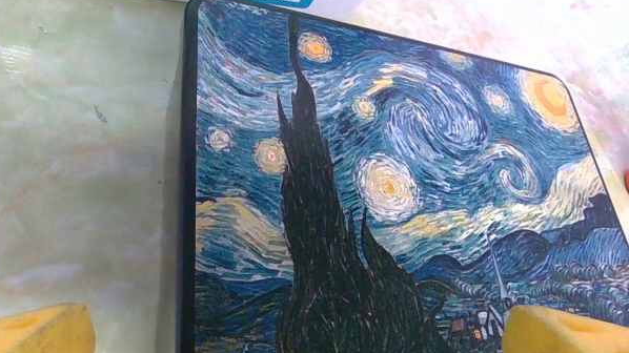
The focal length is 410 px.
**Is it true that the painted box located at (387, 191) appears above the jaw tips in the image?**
Yes.

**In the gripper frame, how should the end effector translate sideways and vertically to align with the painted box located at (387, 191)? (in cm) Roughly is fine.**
The in-plane displacement from the gripper axis to the painted box located at (387, 191) amounts to 4 cm to the right and 2 cm down.

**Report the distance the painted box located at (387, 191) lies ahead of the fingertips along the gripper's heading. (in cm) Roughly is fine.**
The painted box located at (387, 191) is 8 cm ahead.

